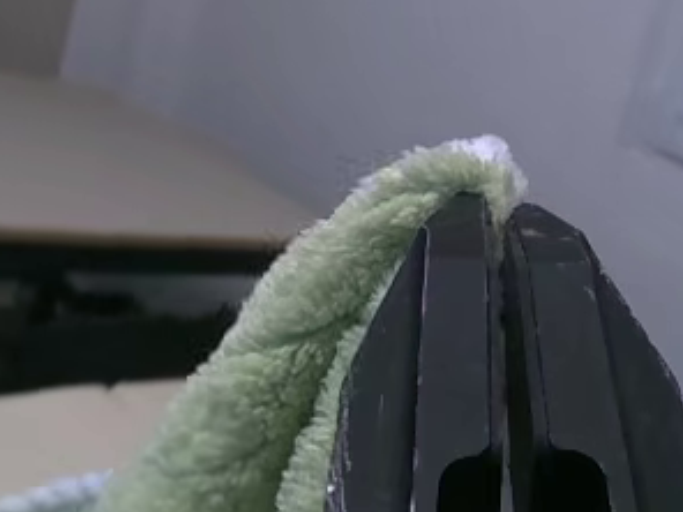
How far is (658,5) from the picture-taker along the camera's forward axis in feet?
4.385

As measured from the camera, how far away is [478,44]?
5.189 feet

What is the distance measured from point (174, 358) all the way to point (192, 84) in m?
0.703

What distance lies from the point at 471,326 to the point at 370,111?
1.708 m

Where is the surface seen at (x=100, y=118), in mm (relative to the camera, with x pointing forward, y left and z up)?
(1905, 498, 286)

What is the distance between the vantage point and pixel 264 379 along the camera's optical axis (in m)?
0.131

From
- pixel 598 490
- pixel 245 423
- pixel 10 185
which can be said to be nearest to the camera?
pixel 598 490

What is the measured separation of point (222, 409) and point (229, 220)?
1271mm

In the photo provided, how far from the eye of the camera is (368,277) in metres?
0.130

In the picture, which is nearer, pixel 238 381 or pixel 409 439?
pixel 409 439

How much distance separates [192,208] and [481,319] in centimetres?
132.6

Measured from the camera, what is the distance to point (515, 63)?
1.525m

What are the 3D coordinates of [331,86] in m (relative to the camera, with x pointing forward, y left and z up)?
(1.854, 0.020, 0.347)

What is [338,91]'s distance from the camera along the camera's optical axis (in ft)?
6.046

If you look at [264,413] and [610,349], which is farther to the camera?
[264,413]

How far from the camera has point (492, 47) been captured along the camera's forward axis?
1.560 meters

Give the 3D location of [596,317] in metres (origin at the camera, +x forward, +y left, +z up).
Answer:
(0.095, -0.027, -0.006)

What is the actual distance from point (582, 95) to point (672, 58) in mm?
161

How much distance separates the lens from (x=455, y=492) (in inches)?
3.20

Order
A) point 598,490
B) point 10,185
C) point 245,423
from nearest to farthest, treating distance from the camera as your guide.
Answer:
1. point 598,490
2. point 245,423
3. point 10,185

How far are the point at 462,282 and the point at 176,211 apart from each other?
128.5 cm

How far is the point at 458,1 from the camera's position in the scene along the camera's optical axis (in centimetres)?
161.4
